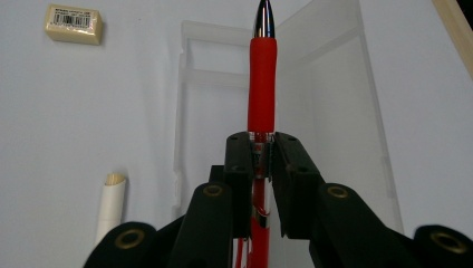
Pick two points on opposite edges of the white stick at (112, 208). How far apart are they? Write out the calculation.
Real size ≈ 1.3 cm
Opposite edges: (99, 207), (121, 210)
Size in the image = √((121 - 99)² + (210 - 207)²) = 22 px
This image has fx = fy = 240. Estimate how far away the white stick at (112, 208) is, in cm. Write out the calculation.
Distance from the camera = focal length × real size / size in the image = 240 × 1.3 / 22 = 14.2 cm
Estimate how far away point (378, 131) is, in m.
0.12
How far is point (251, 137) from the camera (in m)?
0.09
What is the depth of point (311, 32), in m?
0.17
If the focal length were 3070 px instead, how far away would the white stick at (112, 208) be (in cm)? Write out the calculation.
Distance from the camera = focal length × real size / size in the image = 3070 × 1.3 / 22 = 181.4 cm
